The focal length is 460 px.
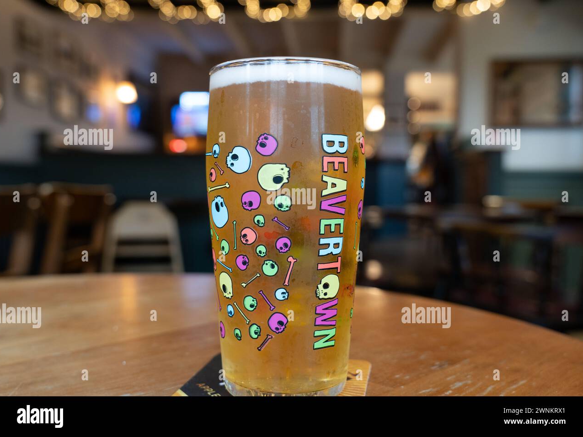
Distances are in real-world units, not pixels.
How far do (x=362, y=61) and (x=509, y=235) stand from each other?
959 cm

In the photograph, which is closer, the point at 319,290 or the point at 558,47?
the point at 319,290

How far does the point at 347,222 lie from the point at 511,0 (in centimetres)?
750

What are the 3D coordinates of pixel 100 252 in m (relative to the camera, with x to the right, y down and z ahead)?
(-1.12, 0.20, 2.69)

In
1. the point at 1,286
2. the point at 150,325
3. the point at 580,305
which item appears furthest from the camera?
the point at 580,305

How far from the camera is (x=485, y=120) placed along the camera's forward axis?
6670 millimetres

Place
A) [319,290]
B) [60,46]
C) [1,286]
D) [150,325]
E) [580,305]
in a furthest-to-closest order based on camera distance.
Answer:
[60,46] → [580,305] → [1,286] → [150,325] → [319,290]

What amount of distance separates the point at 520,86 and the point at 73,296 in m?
7.00

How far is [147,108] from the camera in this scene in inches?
394

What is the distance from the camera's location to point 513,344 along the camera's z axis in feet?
1.77

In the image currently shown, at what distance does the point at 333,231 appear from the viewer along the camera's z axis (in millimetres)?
416

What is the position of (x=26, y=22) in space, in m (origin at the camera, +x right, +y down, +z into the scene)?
(-3.11, -2.30, 5.41)

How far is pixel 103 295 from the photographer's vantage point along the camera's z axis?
31.5 inches

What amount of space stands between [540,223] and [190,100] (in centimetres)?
877

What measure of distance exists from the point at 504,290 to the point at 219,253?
229cm

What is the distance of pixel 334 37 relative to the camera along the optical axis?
957cm

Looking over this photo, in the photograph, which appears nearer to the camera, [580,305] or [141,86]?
[580,305]

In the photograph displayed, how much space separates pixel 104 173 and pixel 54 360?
4.29 m

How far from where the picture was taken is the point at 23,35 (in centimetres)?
528

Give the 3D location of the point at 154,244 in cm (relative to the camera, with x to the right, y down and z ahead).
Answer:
(-120, 23, 402)

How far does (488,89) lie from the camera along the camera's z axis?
6623 mm

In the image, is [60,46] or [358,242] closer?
[358,242]

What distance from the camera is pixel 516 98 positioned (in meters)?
6.49
